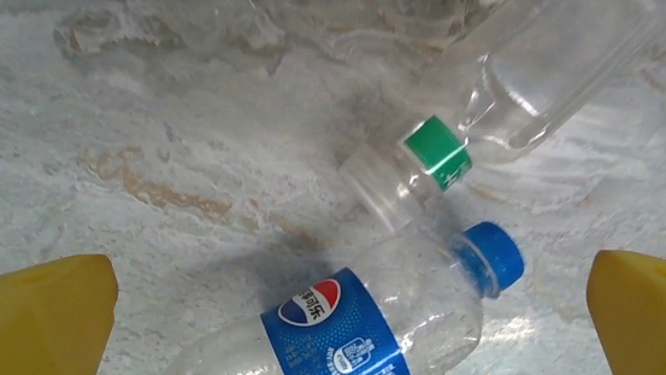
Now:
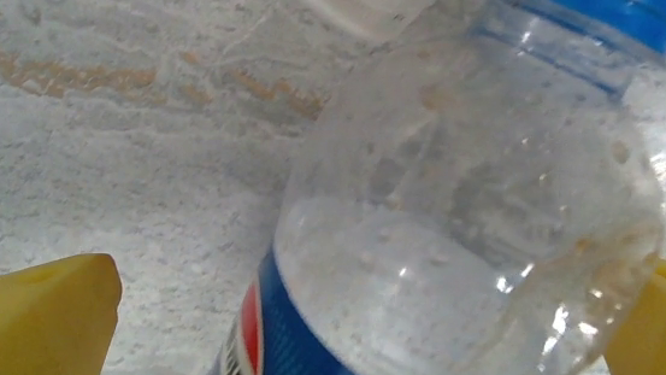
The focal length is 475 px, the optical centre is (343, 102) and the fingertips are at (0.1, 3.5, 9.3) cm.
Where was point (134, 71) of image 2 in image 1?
[218, 203]
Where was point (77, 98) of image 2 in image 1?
[173, 210]
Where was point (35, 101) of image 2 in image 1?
[142, 206]
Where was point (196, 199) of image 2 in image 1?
[230, 285]
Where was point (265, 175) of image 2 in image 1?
[277, 275]
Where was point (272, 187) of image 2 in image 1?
[279, 283]
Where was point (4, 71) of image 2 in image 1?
[127, 183]
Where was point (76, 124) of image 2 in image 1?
[166, 226]
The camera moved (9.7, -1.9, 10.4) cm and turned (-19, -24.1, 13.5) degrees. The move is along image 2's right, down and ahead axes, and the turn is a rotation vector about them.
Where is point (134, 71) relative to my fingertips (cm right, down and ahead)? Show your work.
Same point in image 1: (218, 203)
Lens distortion: small
With the camera's turn undone = (218, 203) rotated by (19, 24.1, -13.5) degrees = (429, 44)
Shift in x = 429 - 134 = 295 px
Pixels from centre = 429 - 343 = 86 px
Depth = (focal length × move right - pixels from centre × move ahead) / shift = (475 × 9.7 - 86 × 10.4) / 295 = (4607.5 - 894.4) / 295 = 3713.1 / 295 = 12.6 cm
Right of the camera = (x - centre x) × depth / focal length = (134 - 343) × 12.6 / 475 = -5.5 cm
Down from the camera = (y - centre y) × depth / focal length = (71 - 102) × 12.6 / 475 = -0.8 cm
Offset = (right, down, depth) - fingertips = (-5.5, -0.8, 12.6) - (0.1, 3.5, 9.3) = (-5.6, -4.3, 3.3) cm
Would closing now pinch that exact spot? no
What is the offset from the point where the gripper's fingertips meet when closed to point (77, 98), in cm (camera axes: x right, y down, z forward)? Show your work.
Same point in image 1: (173, 210)
Lens distortion: small
With the camera's turn undone = (173, 210) rotated by (19, 24.1, -13.5) degrees = (390, 59)
Shift in x = 390 - 77 = 313 px
Pixels from centre = 390 - 343 = 47 px
Depth = (focal length × move right - pixels from centre × move ahead) / shift = (475 × 9.7 - 47 × 10.4) / 313 = (4607.5 - 488.8) / 313 = 4118.7 / 313 = 13.2 cm
Right of the camera = (x - centre x) × depth / focal length = (77 - 343) × 13.2 / 475 = -7.4 cm
Down from the camera = (y - centre y) × depth / focal length = (98 - 102) × 13.2 / 475 = -0.1 cm
Offset = (right, down, depth) - fingertips = (-7.4, -0.1, 13.2) - (0.1, 3.5, 9.3) = (-7.5, -3.6, 3.9) cm
Would closing now pinch that exact spot? no
